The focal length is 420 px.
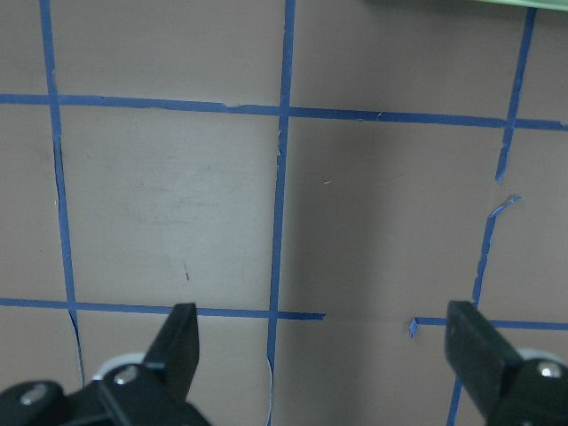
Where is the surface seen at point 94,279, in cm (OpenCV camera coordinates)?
(-22.7, 7.8, 48.0)

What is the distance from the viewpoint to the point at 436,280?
0.485 m

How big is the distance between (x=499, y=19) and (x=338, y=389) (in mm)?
455

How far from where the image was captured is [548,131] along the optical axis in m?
0.440

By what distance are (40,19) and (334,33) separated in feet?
0.947

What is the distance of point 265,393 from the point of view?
1.724 feet

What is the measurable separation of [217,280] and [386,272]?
0.196 meters

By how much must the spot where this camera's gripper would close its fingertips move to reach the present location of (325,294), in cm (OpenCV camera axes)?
(2.9, 5.9, 32.9)

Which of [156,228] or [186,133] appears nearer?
[186,133]

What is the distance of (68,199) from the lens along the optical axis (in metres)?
0.453

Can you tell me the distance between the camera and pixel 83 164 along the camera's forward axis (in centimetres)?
44.3

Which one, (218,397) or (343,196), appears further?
(218,397)

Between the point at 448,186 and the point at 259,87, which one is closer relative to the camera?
the point at 259,87

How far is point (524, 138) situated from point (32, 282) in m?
0.574

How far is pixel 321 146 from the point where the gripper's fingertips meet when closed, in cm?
30.3

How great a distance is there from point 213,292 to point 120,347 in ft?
0.455

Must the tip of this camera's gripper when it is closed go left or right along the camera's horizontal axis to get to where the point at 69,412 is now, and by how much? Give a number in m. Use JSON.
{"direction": "left", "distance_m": 0.062}

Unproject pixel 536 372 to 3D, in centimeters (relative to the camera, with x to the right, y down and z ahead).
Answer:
(5.8, 3.8, 9.7)

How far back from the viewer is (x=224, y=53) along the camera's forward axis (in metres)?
0.415

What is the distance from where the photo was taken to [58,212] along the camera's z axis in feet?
1.500

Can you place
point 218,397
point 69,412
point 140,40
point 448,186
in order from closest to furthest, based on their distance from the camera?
1. point 69,412
2. point 140,40
3. point 448,186
4. point 218,397

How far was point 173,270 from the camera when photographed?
1.564ft

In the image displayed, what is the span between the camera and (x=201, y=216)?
0.459m

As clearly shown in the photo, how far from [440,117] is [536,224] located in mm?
168

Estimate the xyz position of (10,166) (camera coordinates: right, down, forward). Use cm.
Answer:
(-30.1, -4.8, 44.3)

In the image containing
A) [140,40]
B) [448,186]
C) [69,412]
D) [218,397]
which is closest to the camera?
[69,412]

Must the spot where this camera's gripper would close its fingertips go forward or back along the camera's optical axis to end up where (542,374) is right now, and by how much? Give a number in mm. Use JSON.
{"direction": "back", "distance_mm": 63}
